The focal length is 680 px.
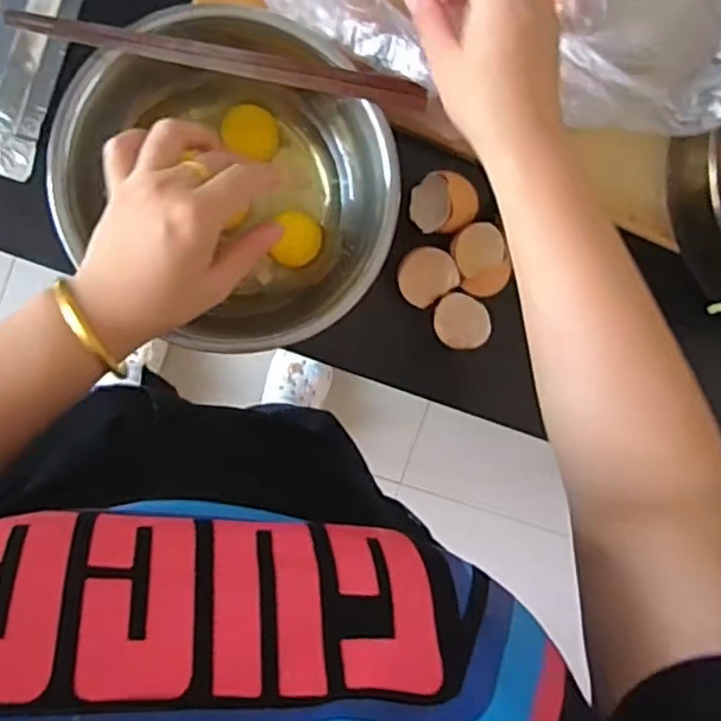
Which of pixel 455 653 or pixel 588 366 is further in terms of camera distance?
pixel 588 366

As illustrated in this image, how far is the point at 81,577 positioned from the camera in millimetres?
213

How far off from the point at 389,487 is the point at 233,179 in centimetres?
102.9

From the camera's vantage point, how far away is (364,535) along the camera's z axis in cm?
25.9

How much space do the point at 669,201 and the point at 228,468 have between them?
0.383 m

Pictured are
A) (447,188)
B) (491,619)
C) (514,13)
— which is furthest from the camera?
(447,188)

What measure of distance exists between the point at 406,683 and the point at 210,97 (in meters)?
0.401

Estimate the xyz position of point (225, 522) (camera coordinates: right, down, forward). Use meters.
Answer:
(-0.050, 0.059, 0.251)

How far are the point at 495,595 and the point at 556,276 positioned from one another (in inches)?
6.37

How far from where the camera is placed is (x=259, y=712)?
7.72 inches

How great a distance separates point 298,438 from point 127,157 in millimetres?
244

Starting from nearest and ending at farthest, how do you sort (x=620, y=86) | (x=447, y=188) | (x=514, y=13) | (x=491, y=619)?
(x=491, y=619) < (x=514, y=13) < (x=620, y=86) < (x=447, y=188)

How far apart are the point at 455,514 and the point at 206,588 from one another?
110.6cm

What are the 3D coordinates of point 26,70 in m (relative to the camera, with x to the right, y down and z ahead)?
(-0.223, -0.194, 0.452)

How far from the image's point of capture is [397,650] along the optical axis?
21.8 centimetres

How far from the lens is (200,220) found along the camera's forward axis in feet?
1.073

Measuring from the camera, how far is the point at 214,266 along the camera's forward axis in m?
0.349

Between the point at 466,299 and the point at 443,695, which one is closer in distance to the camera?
the point at 443,695

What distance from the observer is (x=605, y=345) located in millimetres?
325

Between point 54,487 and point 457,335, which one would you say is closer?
point 54,487

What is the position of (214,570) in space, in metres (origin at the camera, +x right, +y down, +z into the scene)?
(-0.049, 0.070, 0.228)

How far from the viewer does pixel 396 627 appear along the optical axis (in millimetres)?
224

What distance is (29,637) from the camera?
0.194m
